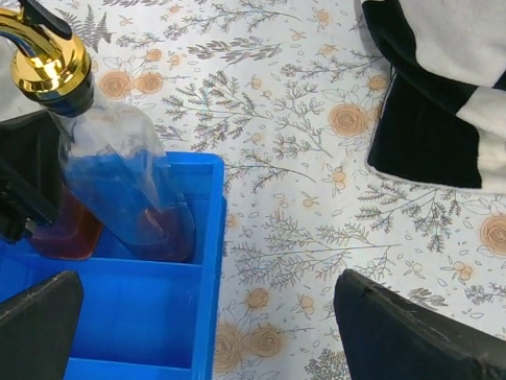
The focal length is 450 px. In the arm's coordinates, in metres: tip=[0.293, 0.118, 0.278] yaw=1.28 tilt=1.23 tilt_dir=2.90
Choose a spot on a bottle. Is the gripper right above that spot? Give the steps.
Bottle: pixel (116, 166)
Spot straight below the gripper: (244, 348)
Offset right in the image ≈ -0.059 m
Offset up in the image ≈ 0.083 m
Image right, in the arm's axes = (cos(yaw), sin(yaw)) = (cos(1.28), sin(1.28)) = (0.287, 0.958)
Image up, in the arm's axes = (-sin(yaw), cos(yaw)) = (-0.958, 0.287)
Move = offset right × image right + offset up × image up = -0.059 × (0.287, 0.958) + 0.083 × (-0.958, 0.287) = (-0.096, -0.033) m
New position = tip + move = (0.293, 0.118) + (-0.096, -0.033) = (0.197, 0.085) m
Distance to move = √((-0.096)² + (-0.033)²) = 0.102 m
Lined up (within 0.02 m)? 0.102 ≥ 0.02, so no
